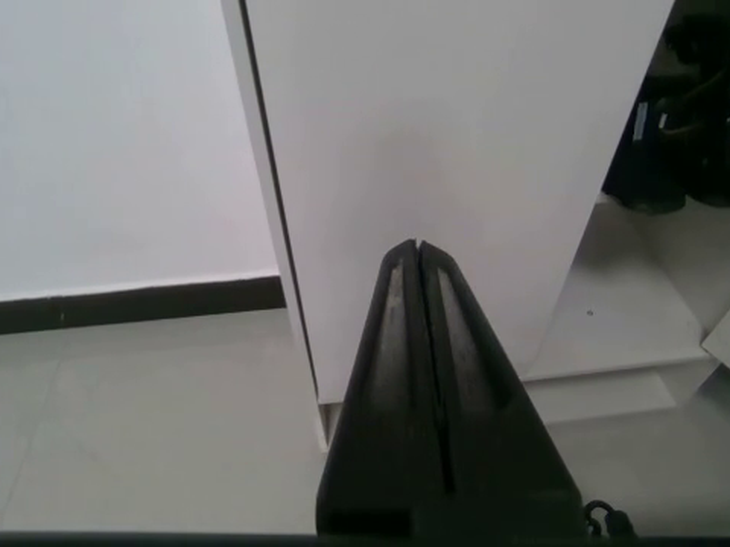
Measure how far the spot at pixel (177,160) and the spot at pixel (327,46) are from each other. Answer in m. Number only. 0.357
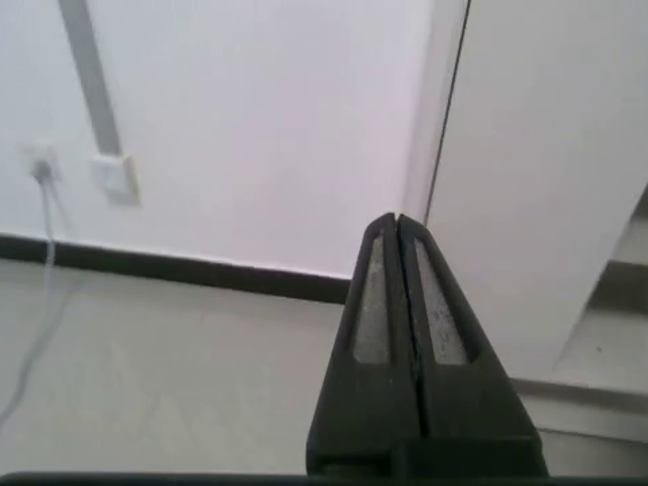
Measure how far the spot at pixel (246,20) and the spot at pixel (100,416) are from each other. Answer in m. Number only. 0.648
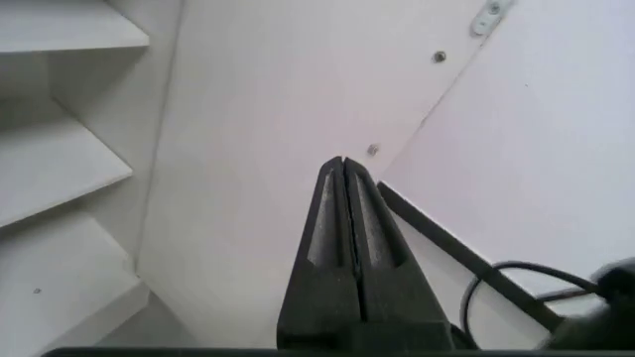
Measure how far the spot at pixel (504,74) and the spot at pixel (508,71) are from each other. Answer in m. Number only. 0.005
